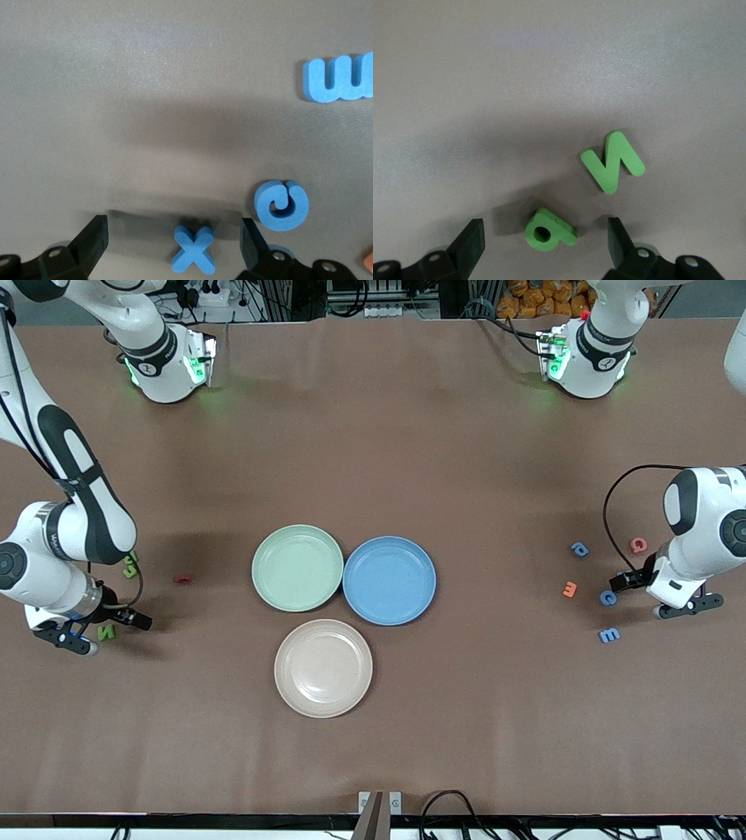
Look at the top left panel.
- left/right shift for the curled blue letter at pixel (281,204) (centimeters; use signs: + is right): 6.8
